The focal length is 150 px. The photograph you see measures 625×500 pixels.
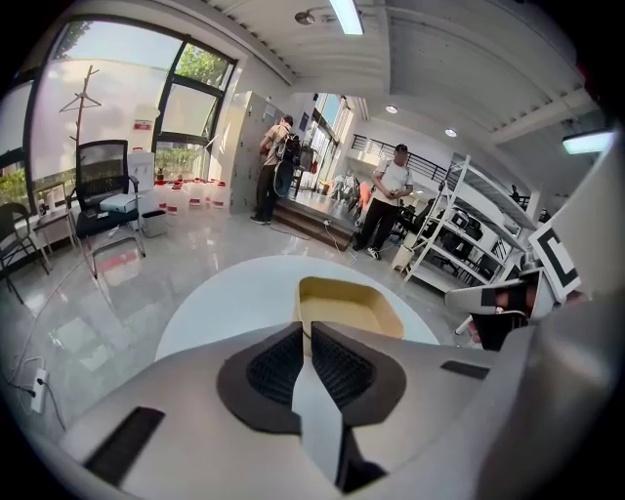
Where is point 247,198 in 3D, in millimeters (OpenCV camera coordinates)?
(-1013, -883, 2250)

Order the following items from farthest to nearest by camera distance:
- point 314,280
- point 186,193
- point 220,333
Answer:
point 186,193 > point 314,280 > point 220,333

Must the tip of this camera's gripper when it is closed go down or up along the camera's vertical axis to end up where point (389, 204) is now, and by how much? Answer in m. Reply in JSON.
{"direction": "up", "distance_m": 0.751}

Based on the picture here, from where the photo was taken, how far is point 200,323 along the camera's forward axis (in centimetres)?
16.1

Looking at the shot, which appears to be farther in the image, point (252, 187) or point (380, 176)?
point (252, 187)

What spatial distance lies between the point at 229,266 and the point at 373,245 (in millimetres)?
2141

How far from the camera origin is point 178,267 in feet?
3.157

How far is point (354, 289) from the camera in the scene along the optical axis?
0.249 meters

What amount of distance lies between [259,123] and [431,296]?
362.6cm

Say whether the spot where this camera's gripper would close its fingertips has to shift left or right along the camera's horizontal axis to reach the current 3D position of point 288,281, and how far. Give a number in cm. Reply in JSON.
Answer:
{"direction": "left", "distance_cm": 4.9}

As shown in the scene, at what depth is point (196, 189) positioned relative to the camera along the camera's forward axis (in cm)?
162.8

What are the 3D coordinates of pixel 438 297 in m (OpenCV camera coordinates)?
(2.086, 0.729, 1.852)

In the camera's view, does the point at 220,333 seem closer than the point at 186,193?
Yes

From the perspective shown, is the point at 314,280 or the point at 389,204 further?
the point at 389,204

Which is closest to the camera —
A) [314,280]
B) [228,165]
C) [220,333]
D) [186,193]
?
[220,333]

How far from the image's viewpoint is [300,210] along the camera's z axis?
2.672 meters

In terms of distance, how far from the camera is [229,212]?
81.29 inches

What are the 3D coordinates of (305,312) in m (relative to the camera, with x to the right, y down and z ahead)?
(-0.006, 0.093, 0.215)

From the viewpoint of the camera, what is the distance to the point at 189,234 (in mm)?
1352

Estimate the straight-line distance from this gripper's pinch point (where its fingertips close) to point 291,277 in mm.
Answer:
202

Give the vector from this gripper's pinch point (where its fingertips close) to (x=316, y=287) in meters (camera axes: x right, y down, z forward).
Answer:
(0.005, 0.006, 0.129)

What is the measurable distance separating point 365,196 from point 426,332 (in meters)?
3.161

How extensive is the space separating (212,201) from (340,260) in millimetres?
1975

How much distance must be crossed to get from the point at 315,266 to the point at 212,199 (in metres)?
2.157

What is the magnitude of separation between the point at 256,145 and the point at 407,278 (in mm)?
3018

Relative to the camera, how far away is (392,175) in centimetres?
177.7

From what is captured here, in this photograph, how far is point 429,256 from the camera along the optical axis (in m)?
2.731
